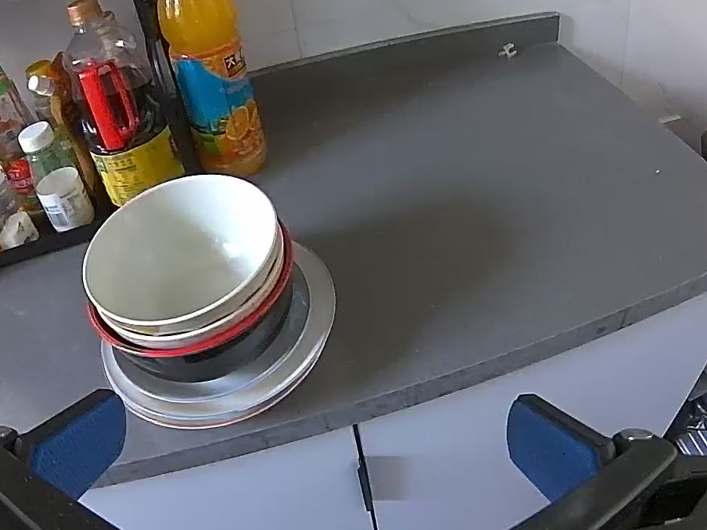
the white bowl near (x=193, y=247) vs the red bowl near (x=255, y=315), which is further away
Farther: the white bowl
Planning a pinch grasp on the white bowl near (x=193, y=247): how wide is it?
Just about 15.6 cm.
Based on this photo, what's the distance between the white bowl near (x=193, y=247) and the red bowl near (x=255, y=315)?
Around 12.3 cm.
